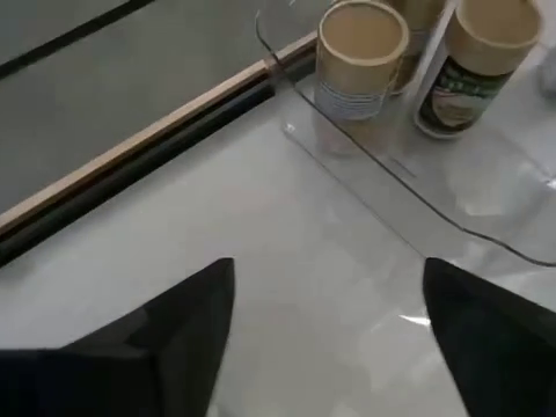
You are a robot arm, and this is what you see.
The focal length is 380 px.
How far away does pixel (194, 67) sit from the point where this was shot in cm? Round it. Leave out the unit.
153
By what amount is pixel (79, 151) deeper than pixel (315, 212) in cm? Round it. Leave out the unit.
107
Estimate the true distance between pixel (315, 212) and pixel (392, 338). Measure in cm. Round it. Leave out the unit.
12
